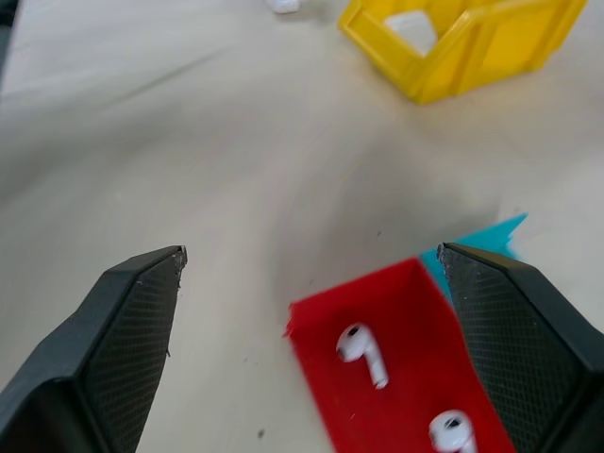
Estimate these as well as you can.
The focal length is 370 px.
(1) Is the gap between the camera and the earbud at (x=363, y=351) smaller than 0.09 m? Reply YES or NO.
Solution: NO.
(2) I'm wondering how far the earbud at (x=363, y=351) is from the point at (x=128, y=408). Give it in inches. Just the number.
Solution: 5.7
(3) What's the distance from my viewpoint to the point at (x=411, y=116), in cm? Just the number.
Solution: 33.4
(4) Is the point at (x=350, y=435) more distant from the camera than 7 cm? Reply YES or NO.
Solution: YES.
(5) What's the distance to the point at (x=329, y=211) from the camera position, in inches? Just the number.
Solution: 10.8
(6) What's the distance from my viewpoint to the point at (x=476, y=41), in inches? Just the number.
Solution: 11.8
